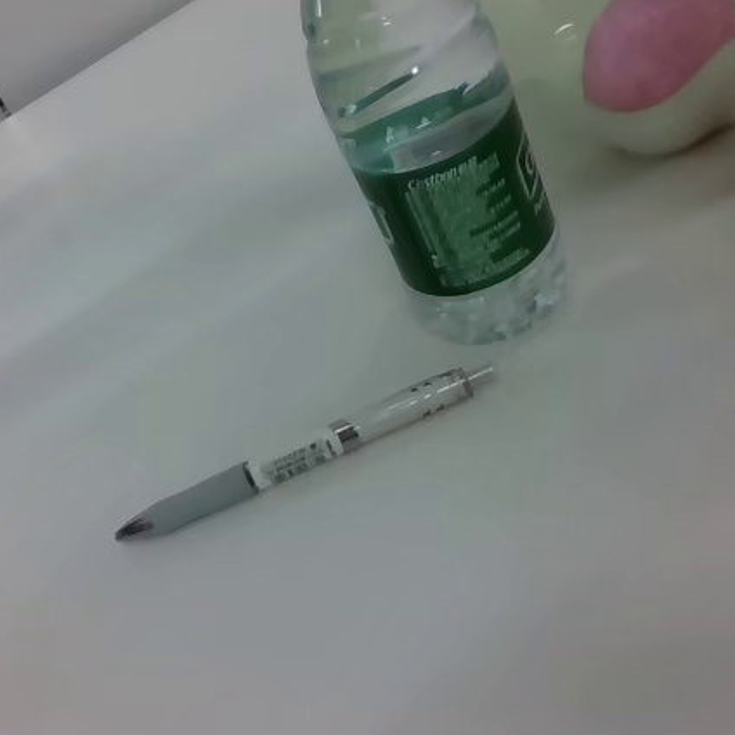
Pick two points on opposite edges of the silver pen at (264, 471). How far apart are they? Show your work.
Real size ≈ 14.9 cm
Edges: (115, 539), (493, 368)
Apparent size = sqrt((493 - 115)^2 + (539 - 368)^2) = 415 px
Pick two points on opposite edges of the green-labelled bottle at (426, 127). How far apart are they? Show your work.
Real size ≈ 5.7 cm
Edges: (344, 154), (514, 100)
Apparent size = sqrt((514 - 344)^2 + (154 - 100)^2) = 178 px
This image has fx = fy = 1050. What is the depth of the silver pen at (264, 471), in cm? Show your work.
Depth = focal length * real size / apparent size = 1050 * 14.9 / 415 = 37.7 cm
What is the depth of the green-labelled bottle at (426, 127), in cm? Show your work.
Depth = focal length * real size / apparent size = 1050 * 5.7 / 178 = 33.6 cm
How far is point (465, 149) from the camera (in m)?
0.33
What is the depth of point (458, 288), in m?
0.36
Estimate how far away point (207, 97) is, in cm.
66.9
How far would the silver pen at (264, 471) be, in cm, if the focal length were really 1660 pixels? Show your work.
Depth = focal length * real size / apparent size = 1660 * 14.9 / 415 = 59.6 cm
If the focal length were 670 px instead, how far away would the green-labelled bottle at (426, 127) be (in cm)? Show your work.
Depth = focal length * real size / apparent size = 670 * 5.7 / 178 = 21.5 cm
